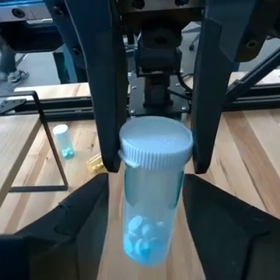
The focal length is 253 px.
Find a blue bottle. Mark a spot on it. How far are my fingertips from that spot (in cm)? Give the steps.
Where the fingertips would meet: pixel (151, 186), depth ≈ 11.0 cm
Blue bottle: pixel (148, 203), depth ≈ 10.8 cm
Ahead = object depth - fingertip depth = 10.8 - 11.0 = -0.2 cm
Right of the fingertips ≈ -0.1 cm
Down from the fingertips ≈ 0.7 cm
Distance = sqrt(ahead^2 + right^2 + down^2) = sqrt((-0.2)^2 + (-0.1)^2 + 0.7^2) = 0.7 cm
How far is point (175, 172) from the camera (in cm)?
10.2
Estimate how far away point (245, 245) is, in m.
0.062
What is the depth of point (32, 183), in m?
0.429
